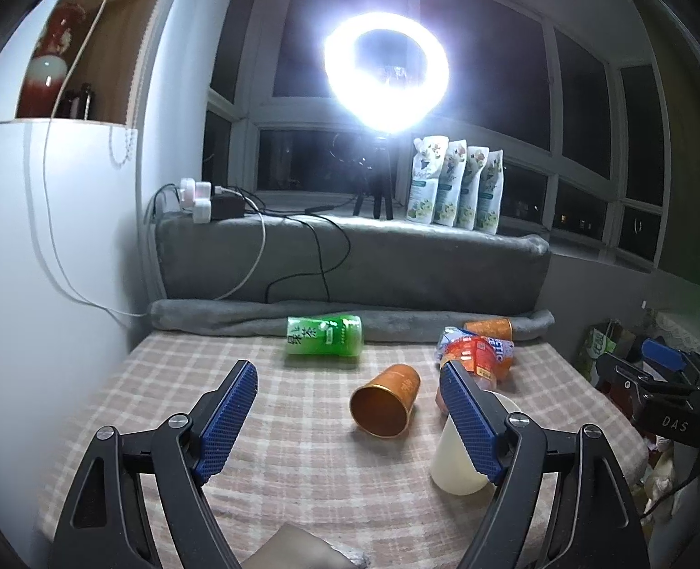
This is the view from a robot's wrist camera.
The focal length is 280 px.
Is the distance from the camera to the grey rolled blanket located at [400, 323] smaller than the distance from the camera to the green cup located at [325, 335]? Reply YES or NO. NO.
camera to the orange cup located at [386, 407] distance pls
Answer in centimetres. 32.7 centimetres.
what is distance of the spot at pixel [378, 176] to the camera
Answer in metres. 0.515 metres.
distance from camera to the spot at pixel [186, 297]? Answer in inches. 19.3 inches.
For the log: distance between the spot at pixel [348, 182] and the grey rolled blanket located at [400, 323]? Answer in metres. 0.894 metres.
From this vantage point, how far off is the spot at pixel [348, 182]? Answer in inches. 47.4 inches.
